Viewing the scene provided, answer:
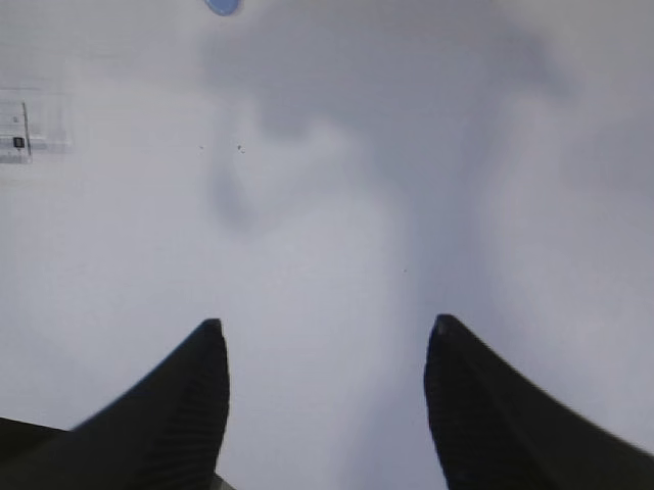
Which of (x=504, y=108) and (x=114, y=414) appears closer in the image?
(x=114, y=414)

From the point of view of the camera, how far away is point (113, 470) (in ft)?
0.209

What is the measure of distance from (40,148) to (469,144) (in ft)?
0.712

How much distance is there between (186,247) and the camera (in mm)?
268

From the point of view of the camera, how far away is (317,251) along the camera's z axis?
267 millimetres

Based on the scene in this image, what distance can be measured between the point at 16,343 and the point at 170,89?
0.167 meters

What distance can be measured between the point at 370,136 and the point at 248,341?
0.131 m

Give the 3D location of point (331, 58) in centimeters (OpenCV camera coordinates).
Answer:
(0.1, -8.1, 24.4)

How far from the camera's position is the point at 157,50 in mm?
245

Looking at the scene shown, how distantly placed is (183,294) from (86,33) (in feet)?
0.456

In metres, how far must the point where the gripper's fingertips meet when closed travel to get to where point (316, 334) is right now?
0.161

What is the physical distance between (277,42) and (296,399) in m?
0.194

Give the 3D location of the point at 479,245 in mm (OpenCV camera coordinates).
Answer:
(80, 11, 265)

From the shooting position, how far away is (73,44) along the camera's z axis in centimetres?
24.4

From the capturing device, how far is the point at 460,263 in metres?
0.267

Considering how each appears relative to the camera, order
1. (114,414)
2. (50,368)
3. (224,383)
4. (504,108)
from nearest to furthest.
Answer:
(114,414)
(224,383)
(504,108)
(50,368)

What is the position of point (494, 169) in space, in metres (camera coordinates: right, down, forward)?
(0.084, -0.028, 0.255)

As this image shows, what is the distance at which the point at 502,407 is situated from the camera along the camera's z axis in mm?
79

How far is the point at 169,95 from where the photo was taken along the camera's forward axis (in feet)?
0.818

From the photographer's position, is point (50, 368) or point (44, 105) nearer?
point (44, 105)

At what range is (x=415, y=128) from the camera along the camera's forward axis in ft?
0.824

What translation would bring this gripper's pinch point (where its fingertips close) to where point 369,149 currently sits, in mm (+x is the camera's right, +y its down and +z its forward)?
(22, -64, 133)

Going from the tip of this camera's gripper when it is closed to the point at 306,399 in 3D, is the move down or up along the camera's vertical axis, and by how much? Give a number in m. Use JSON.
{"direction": "down", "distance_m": 0.074}

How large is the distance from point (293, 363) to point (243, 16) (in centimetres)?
18.4

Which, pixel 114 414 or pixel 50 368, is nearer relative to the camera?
pixel 114 414

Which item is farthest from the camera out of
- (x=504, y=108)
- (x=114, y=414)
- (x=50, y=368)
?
(x=50, y=368)

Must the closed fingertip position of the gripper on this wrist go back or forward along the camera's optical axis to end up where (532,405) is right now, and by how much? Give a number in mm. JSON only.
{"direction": "back", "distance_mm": 42}
